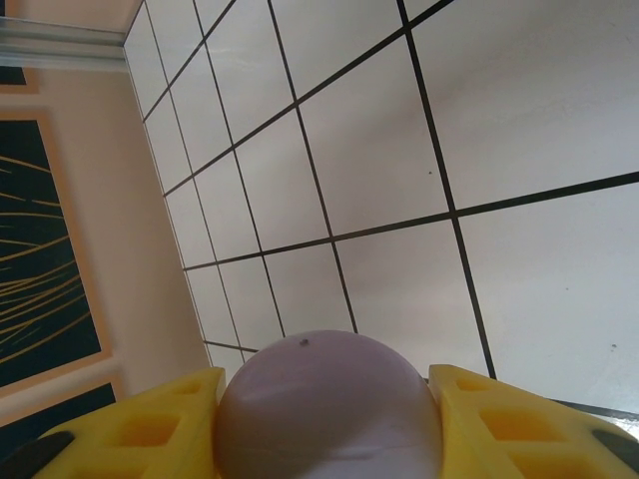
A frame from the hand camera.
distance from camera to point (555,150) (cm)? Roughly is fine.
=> 17 cm
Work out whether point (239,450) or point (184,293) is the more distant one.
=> point (184,293)
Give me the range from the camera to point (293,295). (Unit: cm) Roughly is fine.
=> 34 cm
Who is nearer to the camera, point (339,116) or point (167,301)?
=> point (339,116)
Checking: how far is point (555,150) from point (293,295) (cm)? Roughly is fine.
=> 23 cm
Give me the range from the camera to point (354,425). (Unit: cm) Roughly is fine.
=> 7 cm
